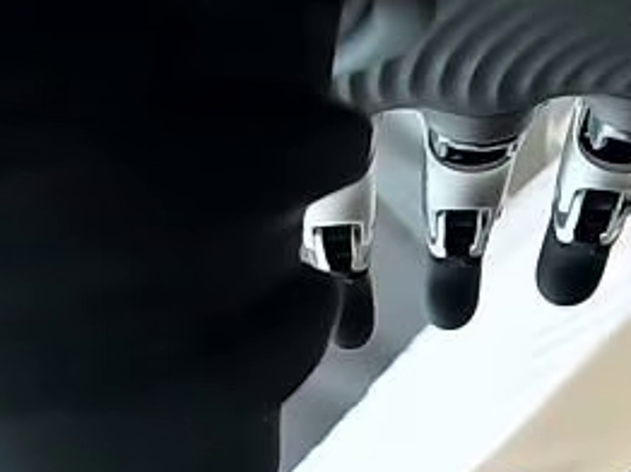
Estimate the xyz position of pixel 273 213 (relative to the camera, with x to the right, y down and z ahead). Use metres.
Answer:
(-0.003, -0.002, 0.057)

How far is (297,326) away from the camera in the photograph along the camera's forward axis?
0.199 ft

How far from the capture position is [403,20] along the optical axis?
0.235 ft

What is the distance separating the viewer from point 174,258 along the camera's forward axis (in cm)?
5.1

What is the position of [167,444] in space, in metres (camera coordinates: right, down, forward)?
(-0.011, 0.015, 0.053)

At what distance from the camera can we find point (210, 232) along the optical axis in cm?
5.2

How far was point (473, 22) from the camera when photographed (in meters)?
0.082

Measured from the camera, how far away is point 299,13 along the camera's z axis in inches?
2.20

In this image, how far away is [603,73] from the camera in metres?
0.091

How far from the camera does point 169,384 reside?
5.2 centimetres

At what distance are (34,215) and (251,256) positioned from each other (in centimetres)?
1.5

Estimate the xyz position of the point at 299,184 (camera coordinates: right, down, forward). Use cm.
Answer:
(-0.1, -0.4, 6.0)

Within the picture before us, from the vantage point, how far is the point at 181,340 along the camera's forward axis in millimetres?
52
